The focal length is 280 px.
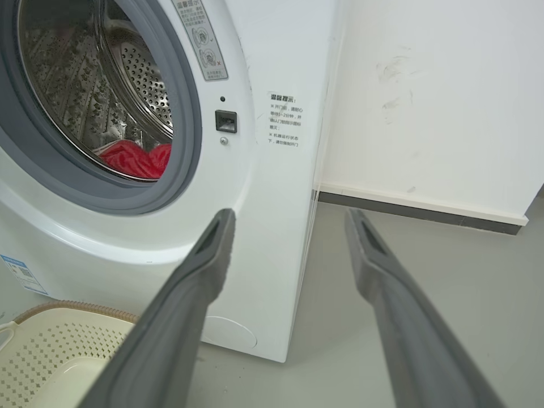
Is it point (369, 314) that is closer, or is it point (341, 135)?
point (369, 314)

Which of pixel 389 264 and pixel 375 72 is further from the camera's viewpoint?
pixel 375 72

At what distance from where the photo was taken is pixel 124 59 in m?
0.704

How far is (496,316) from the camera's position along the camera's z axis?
641 mm

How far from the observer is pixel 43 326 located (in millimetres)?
480

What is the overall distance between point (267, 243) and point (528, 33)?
30.70 inches

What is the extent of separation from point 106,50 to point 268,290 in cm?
70.5

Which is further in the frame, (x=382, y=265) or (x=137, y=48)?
(x=137, y=48)

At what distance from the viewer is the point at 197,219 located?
0.389 meters

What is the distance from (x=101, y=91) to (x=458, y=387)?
0.831m

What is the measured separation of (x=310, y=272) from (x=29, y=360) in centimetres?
59.1

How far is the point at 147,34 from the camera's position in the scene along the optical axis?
10.13 inches

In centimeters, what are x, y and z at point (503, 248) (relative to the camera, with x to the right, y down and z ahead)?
(73.0, 14.1, 82.9)

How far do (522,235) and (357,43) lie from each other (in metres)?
0.837

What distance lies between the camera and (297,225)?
0.325m

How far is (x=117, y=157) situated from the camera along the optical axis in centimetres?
54.5

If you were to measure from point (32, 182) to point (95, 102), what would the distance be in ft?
1.019

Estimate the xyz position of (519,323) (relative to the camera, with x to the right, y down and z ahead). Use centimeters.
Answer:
(59.6, 28.9, 62.4)

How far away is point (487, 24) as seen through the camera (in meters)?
0.596

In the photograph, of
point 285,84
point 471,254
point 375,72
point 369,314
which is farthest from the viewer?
point 471,254

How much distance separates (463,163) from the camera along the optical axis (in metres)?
0.795

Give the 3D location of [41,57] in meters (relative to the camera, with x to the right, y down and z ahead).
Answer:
(-0.432, -0.274, 0.517)

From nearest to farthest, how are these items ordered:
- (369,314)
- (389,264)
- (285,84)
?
(389,264), (285,84), (369,314)
